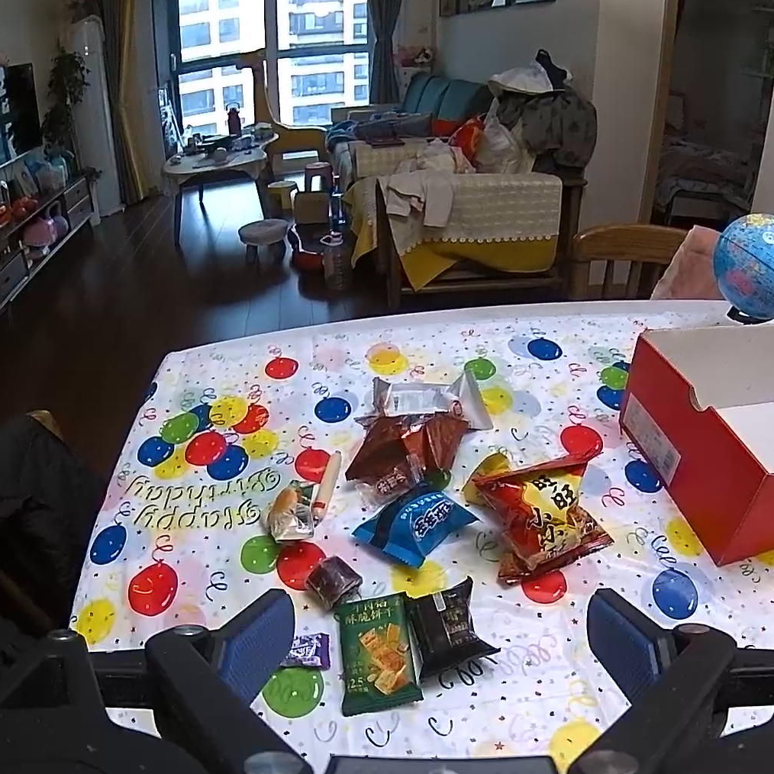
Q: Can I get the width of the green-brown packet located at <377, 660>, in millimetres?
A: 47 mm
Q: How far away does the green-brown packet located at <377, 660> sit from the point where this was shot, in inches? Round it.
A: 14 in
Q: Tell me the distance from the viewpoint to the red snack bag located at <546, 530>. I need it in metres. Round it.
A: 0.41 m
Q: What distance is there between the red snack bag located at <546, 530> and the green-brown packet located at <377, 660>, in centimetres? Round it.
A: 15 cm
